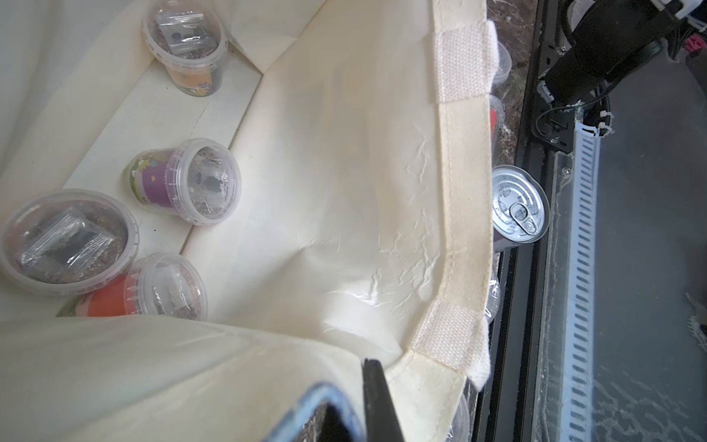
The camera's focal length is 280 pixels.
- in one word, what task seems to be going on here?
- bagging
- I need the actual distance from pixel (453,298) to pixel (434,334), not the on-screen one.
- around 2.1 centimeters
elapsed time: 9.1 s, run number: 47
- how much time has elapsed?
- 9.1 s have elapsed.
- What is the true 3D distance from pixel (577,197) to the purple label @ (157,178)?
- around 50.1 centimeters
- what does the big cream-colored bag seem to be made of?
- fabric, maybe canvas
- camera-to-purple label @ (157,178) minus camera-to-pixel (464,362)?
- around 9.6 centimeters
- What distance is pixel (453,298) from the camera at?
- around 15.0 centimeters
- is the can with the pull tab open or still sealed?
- still sealed
